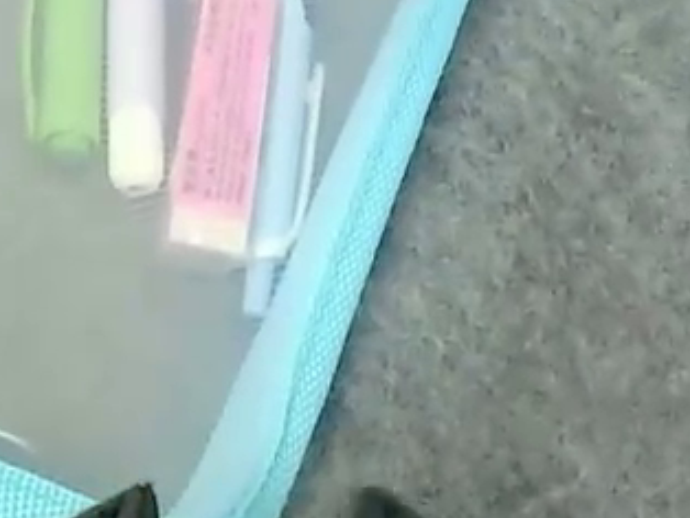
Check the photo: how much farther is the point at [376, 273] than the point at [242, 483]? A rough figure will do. 4 centimetres
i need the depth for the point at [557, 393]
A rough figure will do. 23 centimetres
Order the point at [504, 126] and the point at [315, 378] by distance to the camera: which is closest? the point at [315, 378]
